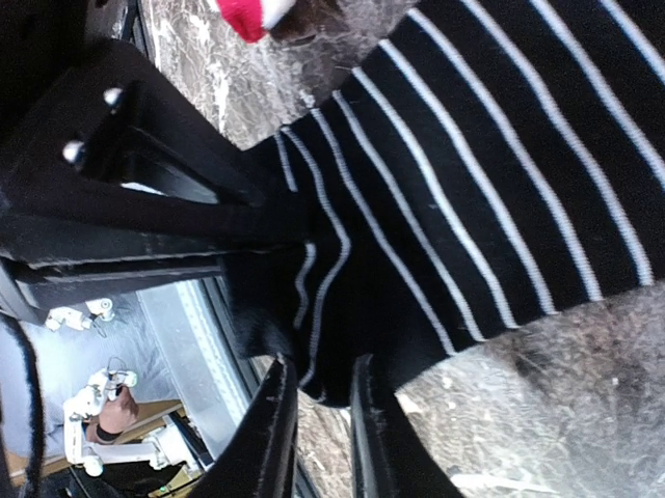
Operator: What's the approach distance from the fingertips to the red sock @ x=250, y=16? Answer in cm.
Robot: about 7.5 cm
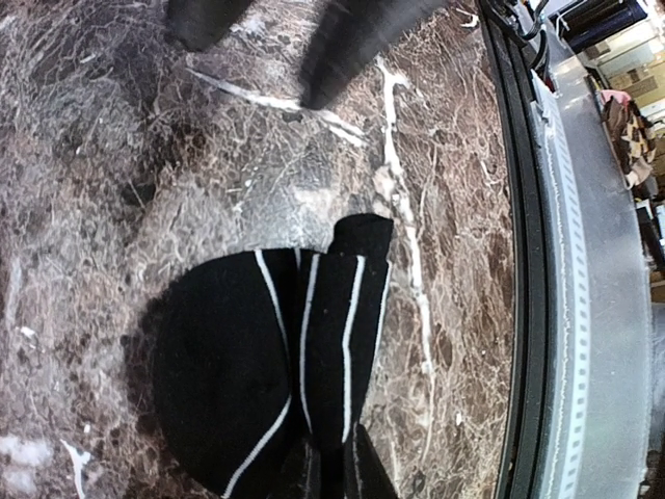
Operator: What's the approach distance from the fingertips to the black sock @ x=260, y=353? Answer in cm.
Robot: about 0.7 cm
